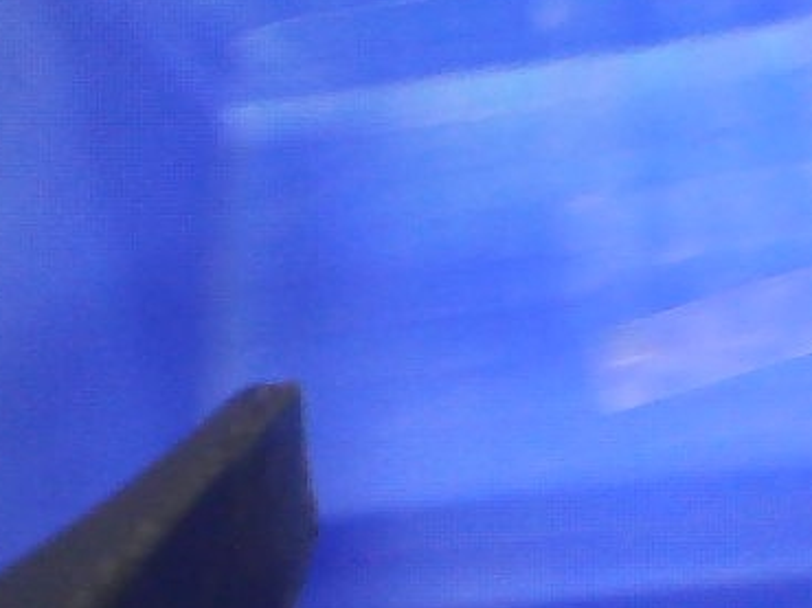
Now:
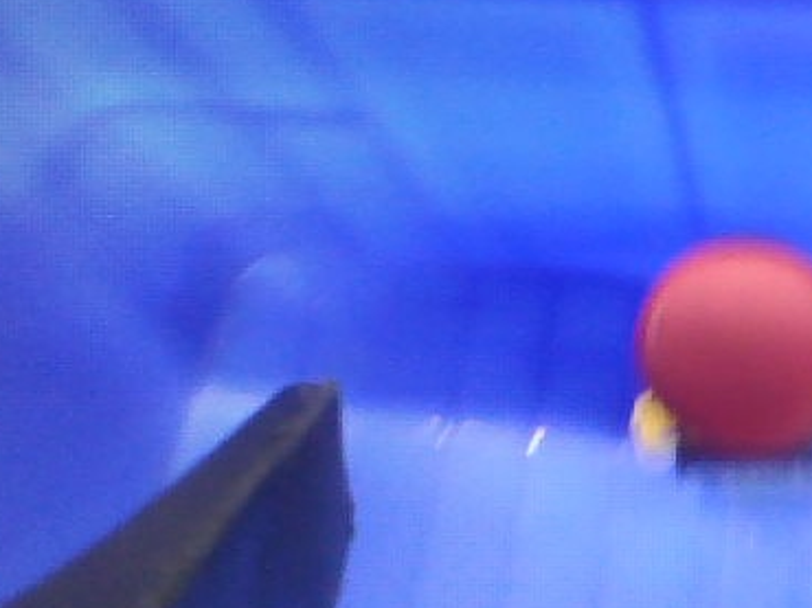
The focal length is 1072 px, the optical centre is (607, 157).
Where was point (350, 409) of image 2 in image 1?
[325, 95]
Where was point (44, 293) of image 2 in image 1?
[142, 28]
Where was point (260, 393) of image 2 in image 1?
[271, 100]
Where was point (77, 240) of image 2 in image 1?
[152, 2]
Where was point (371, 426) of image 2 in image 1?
[339, 100]
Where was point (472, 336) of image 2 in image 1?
[388, 41]
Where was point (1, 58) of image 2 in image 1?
out of view
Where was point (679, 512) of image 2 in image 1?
[517, 96]
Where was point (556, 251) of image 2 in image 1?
out of view
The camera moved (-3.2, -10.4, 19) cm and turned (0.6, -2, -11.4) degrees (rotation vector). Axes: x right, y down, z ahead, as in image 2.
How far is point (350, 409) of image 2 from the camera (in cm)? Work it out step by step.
Match in image 1: (325, 95)
Lens distortion: small
Without the rotation = (325, 95) rotated by (-0.6, 2, 11.4) degrees = (381, 56)
Shift in y = 56 - 409 = -353 px
Pixels from centre = 56 - 157 = -101 px
Depth = (focal length * move down - pixels from centre * move ahead) / shift = (1072 * (-10.4) - (-101) * 19) / (-353) = (-11148.8 - (-1919)) / (-353) = -9229.8 / (-353) = 26.1 cm
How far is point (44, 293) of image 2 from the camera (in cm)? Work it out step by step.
Match in image 1: (142, 28)
Lens distortion: small
Without the rotation = (142, 28) rotated by (-0.6, 2, 11.4) degrees = (219, -43)
Shift in y = -43 - 293 = -336 px
Pixels from centre = -43 - 157 = -200 px
Depth = (focal length * move down - pixels from centre * move ahead) / shift = (1072 * (-10.4) - (-200) * 19) / (-336) = (-11148.8 - (-3800)) / (-336) = -7348.8 / (-336) = 21.9 cm
